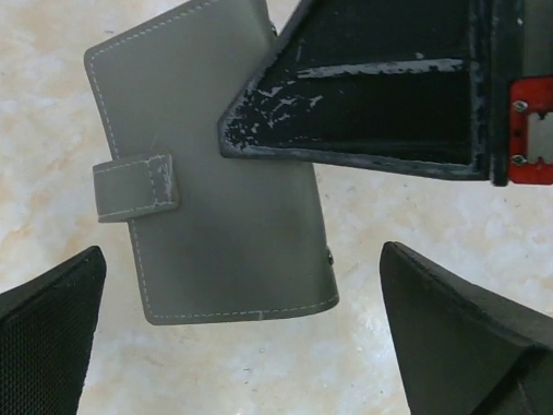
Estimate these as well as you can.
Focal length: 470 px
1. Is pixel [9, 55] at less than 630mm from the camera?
yes
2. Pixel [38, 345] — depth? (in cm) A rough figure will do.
The camera sees pixel [38, 345] at a depth of 10cm.
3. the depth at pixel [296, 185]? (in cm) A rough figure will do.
The camera is separated from pixel [296, 185] by 15cm.
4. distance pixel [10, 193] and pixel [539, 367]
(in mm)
Pixel [539, 367] lies at a distance from pixel [10, 193] of about 286mm.
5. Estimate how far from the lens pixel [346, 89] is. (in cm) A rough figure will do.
In camera coordinates, pixel [346, 89] has a depth of 12cm.
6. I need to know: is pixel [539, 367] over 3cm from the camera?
yes
